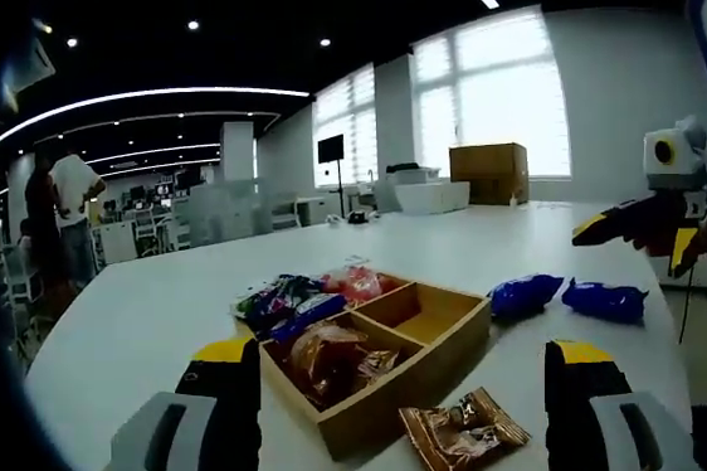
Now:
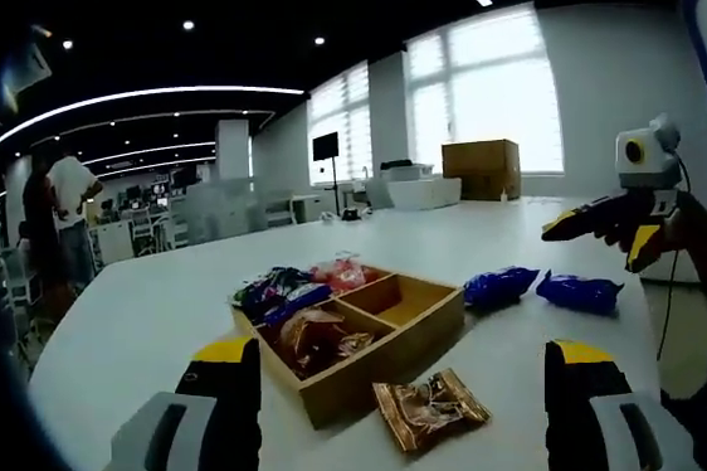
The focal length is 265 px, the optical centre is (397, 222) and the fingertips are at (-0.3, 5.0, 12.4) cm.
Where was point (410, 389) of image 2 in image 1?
[442, 414]
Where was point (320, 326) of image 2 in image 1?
[338, 346]
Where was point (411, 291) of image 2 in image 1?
[431, 301]
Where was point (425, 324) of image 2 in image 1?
[455, 339]
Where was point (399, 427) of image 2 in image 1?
[432, 458]
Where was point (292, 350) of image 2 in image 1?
[306, 374]
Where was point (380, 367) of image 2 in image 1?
[407, 390]
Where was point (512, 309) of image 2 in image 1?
[537, 318]
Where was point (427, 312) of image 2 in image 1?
[455, 327]
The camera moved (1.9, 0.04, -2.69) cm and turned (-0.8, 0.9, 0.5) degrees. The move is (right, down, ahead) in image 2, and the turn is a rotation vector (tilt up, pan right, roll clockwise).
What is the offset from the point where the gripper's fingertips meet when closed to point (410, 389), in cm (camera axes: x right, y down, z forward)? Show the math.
Match in image 1: (442, 414)
Lens distortion: too large to triangulate
Depth by eye ≈ 17.1 cm
Right of the camera ≈ 1.0 cm
Down from the camera ≈ 12.7 cm
Offset = (right, down, depth) - fingertips = (1.0, 12.7, 17.1) - (-0.3, 5.0, 12.4) = (1.3, 7.7, 4.7) cm
Between the fingers? no
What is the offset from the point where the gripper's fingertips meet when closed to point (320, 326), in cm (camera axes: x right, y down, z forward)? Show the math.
Match in image 1: (338, 346)
Lens distortion: too large to triangulate
Depth by eye ≈ 18.9 cm
Right of the camera ≈ -6.0 cm
Down from the camera ≈ 8.2 cm
Offset = (right, down, depth) - fingertips = (-6.0, 8.2, 18.9) - (-0.3, 5.0, 12.4) = (-5.7, 3.2, 6.5) cm
Between the fingers? no
